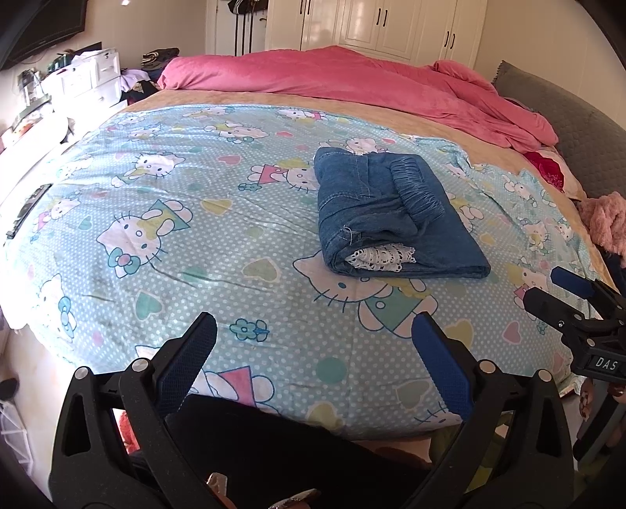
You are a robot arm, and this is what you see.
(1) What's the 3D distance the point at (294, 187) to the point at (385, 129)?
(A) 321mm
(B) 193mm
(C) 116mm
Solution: A
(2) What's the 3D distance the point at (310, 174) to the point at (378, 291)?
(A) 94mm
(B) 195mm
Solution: B
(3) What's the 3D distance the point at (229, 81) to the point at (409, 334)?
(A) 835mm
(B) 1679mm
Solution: A
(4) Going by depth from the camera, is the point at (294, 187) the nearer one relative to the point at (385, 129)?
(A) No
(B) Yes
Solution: B
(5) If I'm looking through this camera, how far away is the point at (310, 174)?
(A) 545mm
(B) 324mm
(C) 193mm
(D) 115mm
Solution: B
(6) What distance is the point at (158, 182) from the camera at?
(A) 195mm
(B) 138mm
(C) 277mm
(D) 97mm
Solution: C
